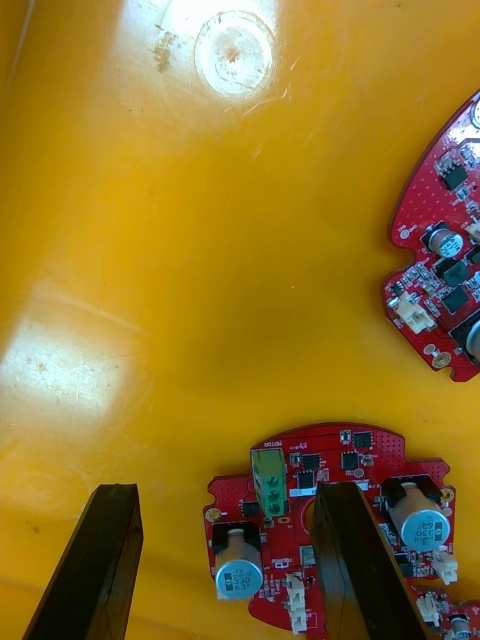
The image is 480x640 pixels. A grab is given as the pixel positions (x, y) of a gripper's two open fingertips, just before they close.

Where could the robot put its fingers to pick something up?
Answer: [[222, 476], [319, 468]]

